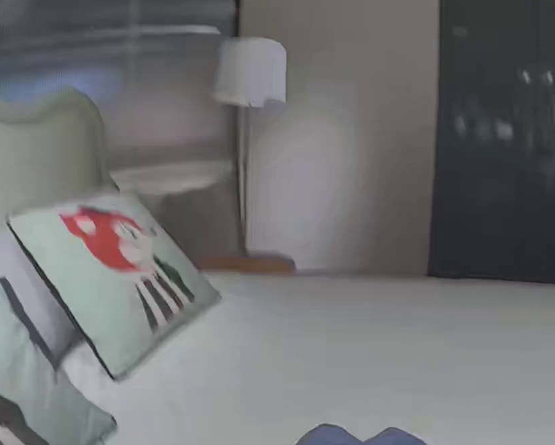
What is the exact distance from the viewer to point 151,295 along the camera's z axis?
2.686 feet

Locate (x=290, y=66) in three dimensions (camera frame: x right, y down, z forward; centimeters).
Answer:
(4.8, -110.1, 260.8)

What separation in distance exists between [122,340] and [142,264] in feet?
0.630

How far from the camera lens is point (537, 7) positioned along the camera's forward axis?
6.716 feet

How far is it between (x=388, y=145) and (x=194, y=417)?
2317 mm

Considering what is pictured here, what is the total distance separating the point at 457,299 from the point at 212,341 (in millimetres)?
640

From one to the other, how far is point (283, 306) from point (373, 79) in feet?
6.652

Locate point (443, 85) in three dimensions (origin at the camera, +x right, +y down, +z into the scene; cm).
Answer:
(106.0, -98.1, 236.0)

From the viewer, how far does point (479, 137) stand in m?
2.356

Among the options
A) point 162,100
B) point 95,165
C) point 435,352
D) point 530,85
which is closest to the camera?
point 435,352

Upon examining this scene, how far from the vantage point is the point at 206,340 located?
0.803 metres

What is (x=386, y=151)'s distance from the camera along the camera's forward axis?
8.319 ft

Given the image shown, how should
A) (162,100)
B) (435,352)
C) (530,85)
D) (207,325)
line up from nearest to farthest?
(435,352), (207,325), (162,100), (530,85)

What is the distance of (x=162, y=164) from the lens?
189.9 centimetres

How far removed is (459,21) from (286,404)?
266.9 cm

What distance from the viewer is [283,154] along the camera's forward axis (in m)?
2.730

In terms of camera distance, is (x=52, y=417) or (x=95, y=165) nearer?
(x=52, y=417)

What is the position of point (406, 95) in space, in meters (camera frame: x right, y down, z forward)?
(0.822, -0.886, 2.432)

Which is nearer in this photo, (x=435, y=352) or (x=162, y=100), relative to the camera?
(x=435, y=352)

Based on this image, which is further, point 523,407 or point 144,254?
point 144,254

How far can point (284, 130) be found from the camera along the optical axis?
2.699 meters

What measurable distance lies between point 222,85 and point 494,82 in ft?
5.781

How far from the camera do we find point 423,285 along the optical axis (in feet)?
3.427
